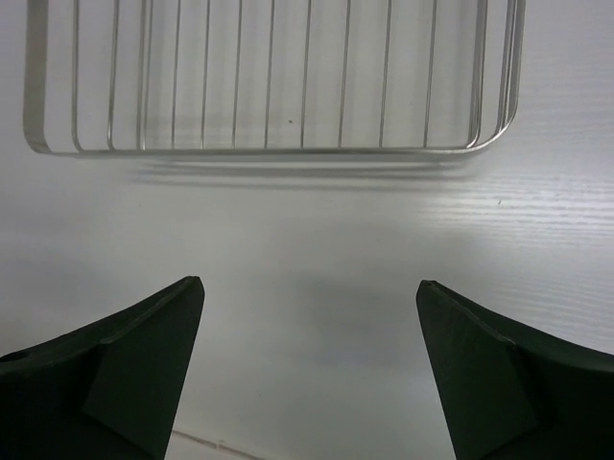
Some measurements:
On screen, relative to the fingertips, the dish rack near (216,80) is higher.
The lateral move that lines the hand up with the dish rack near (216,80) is 82 millimetres left.
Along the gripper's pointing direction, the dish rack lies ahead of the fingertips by 243 millimetres.
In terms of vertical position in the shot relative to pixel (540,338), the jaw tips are further up.
